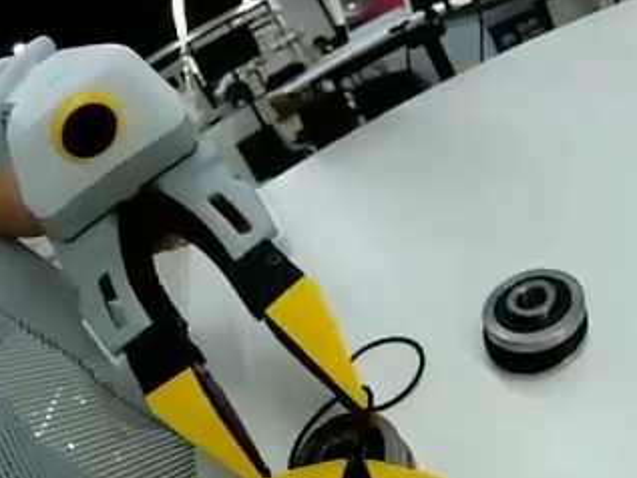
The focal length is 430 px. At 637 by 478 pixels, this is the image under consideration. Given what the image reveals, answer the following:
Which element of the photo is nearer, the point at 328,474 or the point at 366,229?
the point at 328,474

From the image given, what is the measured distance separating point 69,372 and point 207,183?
157 millimetres

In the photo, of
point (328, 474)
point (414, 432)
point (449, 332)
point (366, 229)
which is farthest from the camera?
point (366, 229)

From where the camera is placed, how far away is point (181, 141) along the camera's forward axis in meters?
0.173

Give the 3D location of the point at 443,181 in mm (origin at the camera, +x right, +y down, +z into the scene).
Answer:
(96, -45, 319)

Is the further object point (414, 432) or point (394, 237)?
point (394, 237)

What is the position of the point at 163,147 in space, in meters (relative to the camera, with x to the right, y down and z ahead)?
(-0.065, -0.038, 0.167)

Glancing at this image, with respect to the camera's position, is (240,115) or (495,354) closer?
(495,354)

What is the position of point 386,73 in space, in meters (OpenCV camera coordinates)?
(0.389, -0.982, 2.354)

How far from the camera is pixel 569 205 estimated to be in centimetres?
21.2

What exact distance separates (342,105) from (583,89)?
300.3cm

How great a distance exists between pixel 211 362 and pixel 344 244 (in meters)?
0.127

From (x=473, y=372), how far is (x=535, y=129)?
0.248m

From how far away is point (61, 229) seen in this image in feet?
0.524

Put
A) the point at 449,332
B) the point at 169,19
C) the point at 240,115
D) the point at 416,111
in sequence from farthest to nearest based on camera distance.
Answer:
the point at 169,19 → the point at 240,115 → the point at 416,111 → the point at 449,332

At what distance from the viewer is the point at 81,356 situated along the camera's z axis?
239mm

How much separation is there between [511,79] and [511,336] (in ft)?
1.470

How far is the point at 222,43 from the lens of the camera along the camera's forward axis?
10.811 feet

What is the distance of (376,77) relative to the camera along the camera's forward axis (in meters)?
2.445

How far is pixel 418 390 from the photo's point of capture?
0.165 meters

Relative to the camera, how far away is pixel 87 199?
0.156 meters

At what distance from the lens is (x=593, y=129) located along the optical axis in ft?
0.887

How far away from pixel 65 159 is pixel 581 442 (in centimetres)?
20.8
